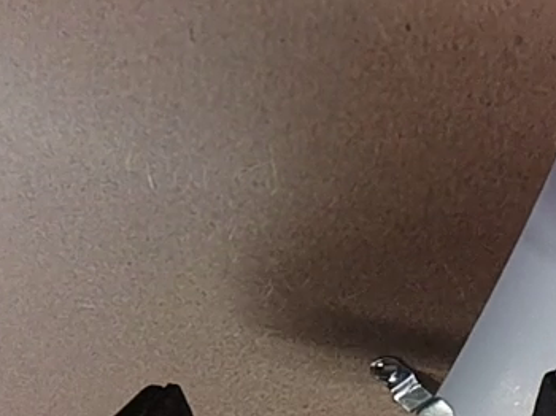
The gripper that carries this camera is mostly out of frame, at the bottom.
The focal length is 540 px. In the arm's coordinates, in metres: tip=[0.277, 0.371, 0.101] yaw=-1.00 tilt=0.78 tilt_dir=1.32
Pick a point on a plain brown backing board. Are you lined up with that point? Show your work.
Plain brown backing board: at (218, 45)
Where the gripper would land if lowered vertically: (419, 376)
Error right in the picture ≈ -0.021 m
Error up in the picture ≈ 0.071 m
Picture right, in the arm's axes = (cos(yaw), sin(yaw)) = (cos(-1.00), sin(-1.00)) = (0.540, -0.841)
Picture up, in the arm's axes = (-sin(yaw), cos(yaw)) = (0.841, 0.540)
Move = error right · picture right + error up · picture up = -0.021 · (0.540, -0.841) + 0.071 · (0.841, 0.540) = (0.048, 0.056) m
New position = tip + move = (0.277, 0.371) + (0.048, 0.056) = (0.325, 0.427) m
Distance to move = √(0.048² + 0.056²) = 0.074 m
Lined up (within 0.02 m)? 0.074 ≥ 0.02, so no
